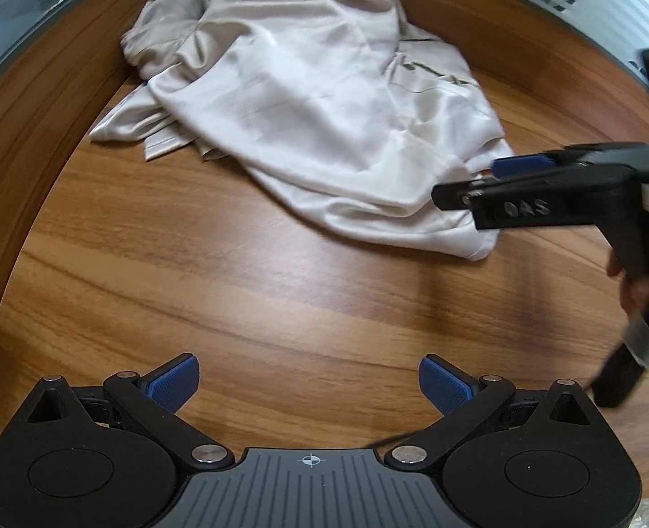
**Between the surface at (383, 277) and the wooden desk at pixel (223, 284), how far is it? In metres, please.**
It comes to 0.119 metres.

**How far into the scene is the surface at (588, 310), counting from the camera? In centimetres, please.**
Looks like 27.5 centimetres.

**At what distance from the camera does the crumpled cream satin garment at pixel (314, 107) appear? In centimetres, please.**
The crumpled cream satin garment at pixel (314, 107) sits about 27.3 centimetres away.

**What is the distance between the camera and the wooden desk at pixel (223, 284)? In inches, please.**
I'd estimate 9.4 inches.

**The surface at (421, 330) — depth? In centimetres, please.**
Around 24.5 centimetres.

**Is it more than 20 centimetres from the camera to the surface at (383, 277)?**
yep

